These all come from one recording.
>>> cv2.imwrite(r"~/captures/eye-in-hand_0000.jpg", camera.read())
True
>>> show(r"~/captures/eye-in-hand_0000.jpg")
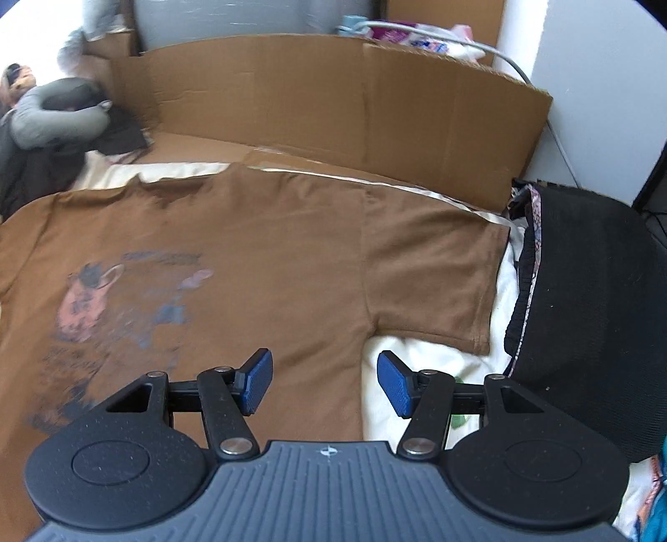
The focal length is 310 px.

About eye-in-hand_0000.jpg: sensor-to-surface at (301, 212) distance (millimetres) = 403
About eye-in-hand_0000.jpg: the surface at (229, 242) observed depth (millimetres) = 371
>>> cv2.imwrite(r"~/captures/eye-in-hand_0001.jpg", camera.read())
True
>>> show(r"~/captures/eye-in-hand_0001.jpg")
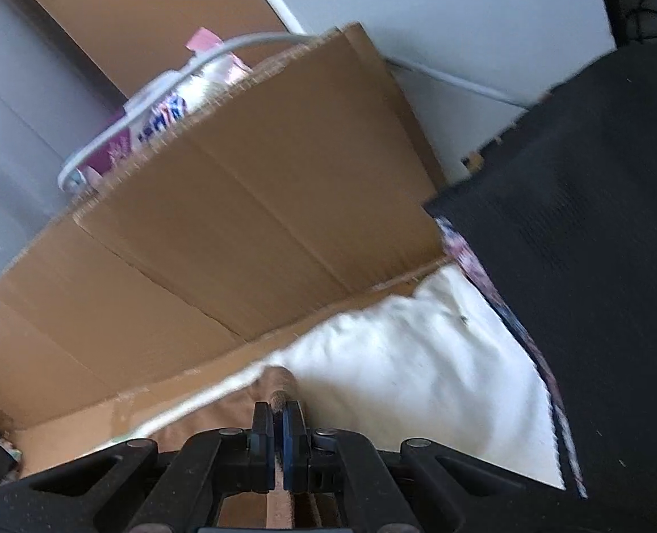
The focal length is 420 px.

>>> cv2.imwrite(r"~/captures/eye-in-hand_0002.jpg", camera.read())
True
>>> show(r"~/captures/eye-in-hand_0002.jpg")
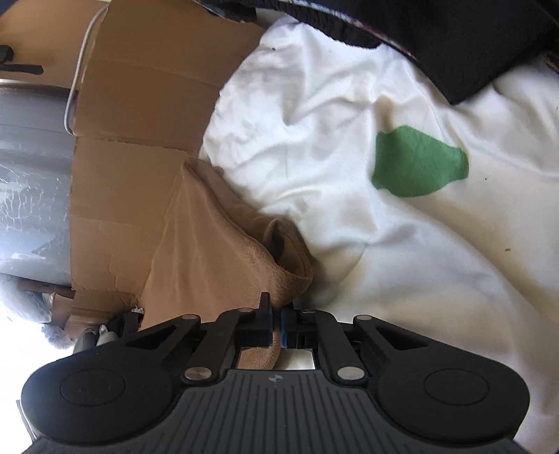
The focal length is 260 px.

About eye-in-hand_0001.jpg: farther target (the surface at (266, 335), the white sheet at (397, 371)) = surface at (266, 335)
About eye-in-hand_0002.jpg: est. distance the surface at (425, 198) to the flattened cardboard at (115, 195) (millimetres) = 486
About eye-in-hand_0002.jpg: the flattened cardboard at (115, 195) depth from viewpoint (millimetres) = 414
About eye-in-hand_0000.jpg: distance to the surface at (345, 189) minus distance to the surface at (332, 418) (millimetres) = 172
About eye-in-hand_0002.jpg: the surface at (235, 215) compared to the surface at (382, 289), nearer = surface at (382, 289)
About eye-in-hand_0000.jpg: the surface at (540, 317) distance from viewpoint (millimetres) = 226
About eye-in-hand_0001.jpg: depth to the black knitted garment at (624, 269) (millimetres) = 137
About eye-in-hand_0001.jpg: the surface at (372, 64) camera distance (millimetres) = 233
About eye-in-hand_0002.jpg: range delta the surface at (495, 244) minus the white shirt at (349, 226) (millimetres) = -61
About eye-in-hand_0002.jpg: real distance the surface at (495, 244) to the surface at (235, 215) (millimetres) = 182
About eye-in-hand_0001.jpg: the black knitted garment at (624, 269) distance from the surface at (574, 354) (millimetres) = 39
